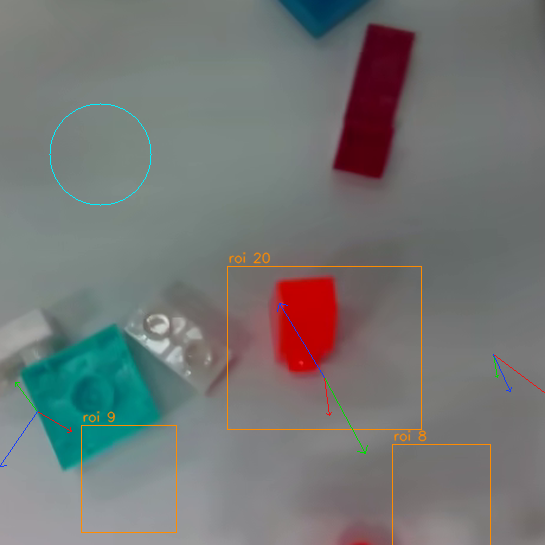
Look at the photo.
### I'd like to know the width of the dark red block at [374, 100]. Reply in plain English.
I'd put it at 0.6 inches.

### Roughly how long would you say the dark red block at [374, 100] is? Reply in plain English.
2.0 inches.

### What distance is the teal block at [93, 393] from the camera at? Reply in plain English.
The camera is 8.4 inches from the teal block at [93, 393].

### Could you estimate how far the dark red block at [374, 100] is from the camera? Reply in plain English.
About 9.2 inches from the camera.

